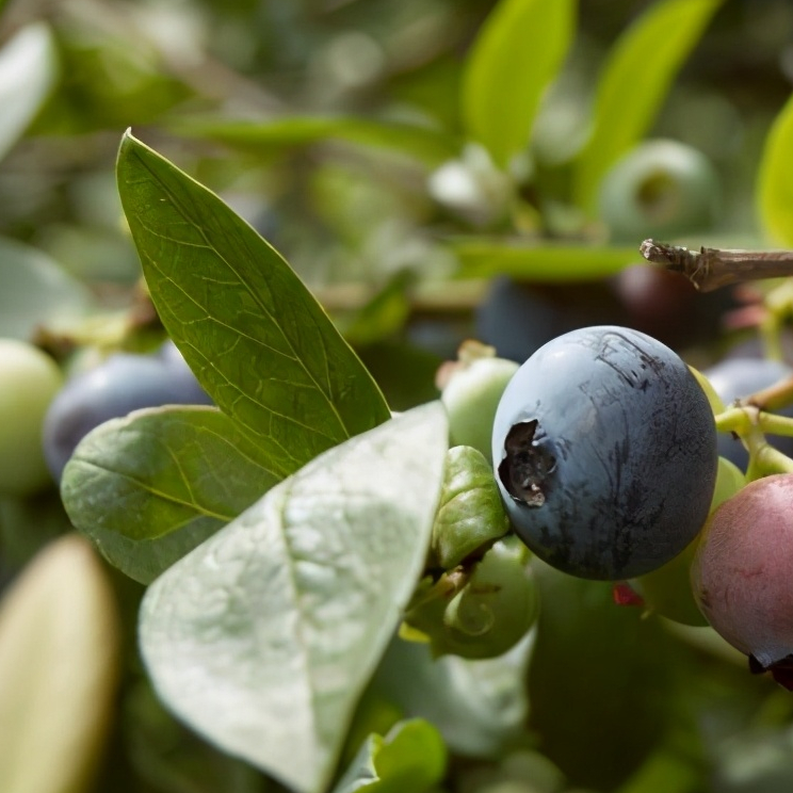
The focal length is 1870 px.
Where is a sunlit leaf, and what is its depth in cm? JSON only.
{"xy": [298, 602], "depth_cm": 9.5}
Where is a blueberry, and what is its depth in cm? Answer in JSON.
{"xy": [607, 454], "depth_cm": 10.6}
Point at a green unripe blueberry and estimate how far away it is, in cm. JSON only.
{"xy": [676, 570], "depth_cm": 11.8}
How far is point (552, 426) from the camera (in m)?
0.106
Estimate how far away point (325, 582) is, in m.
0.095
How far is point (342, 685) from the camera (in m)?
0.090
